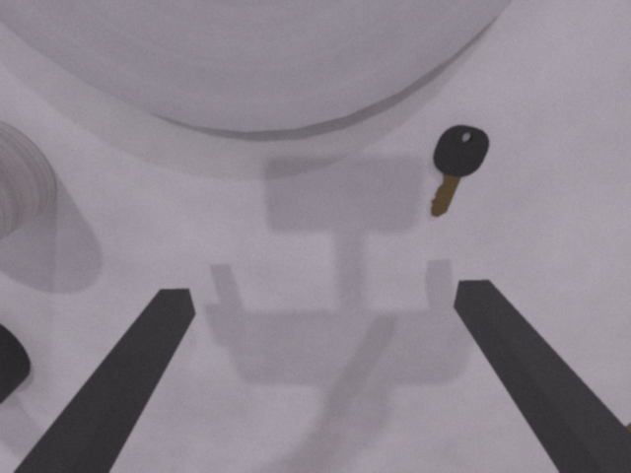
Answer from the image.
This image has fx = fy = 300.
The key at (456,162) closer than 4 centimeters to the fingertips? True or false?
False
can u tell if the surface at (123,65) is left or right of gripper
To line up with the surface at (123,65), the gripper must shift left.
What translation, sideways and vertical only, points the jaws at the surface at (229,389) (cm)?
The planar move that aligns the end effector with the surface at (229,389) is 6.3 centimeters left and 11.5 centimeters down.
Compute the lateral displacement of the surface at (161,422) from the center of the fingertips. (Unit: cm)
I need to move sideways to line up with the surface at (161,422), and the move is 12.1 centimeters left.
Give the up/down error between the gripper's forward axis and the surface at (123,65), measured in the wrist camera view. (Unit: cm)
According to the wrist camera, the surface at (123,65) sits relative to the claw's center line at 7.8 centimeters up.
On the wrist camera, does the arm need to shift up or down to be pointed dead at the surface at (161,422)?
From the wrist cam's viewpoint, getting the tool on the surface at (161,422) means going down.
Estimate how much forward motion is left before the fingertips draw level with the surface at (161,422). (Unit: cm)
The axial distance from the jaws to the surface at (161,422) is 5.1 centimeters.
